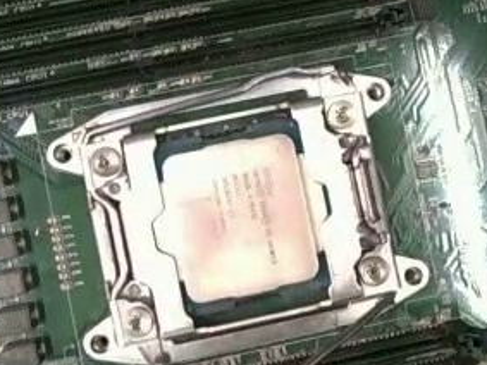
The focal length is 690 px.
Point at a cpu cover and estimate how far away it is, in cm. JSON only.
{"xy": [357, 181], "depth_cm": 19.8}
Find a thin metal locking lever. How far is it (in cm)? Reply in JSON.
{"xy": [332, 346], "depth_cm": 20.0}
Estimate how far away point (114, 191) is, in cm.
19.7
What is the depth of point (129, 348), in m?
0.196
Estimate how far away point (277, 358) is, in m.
0.199
